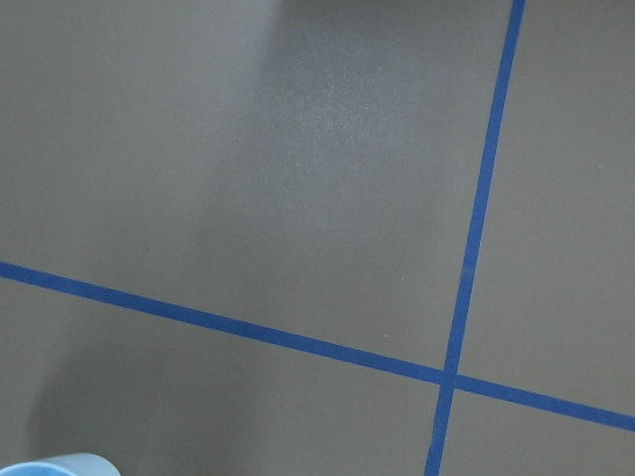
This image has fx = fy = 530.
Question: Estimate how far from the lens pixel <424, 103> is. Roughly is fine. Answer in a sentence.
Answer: It's about 417 mm away.

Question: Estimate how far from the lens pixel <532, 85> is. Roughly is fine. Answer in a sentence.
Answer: It's about 430 mm away.

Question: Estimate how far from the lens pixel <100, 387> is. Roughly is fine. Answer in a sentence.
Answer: It's about 354 mm away.

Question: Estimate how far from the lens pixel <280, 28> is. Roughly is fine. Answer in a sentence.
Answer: It's about 416 mm away.

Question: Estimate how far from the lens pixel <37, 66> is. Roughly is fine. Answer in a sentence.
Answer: It's about 390 mm away.

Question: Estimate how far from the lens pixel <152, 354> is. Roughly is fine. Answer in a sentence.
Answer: It's about 361 mm away.

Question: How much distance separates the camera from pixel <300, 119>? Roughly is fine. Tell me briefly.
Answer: 404 mm.

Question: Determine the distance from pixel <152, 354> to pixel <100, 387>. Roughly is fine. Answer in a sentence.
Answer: I'd say 39 mm.

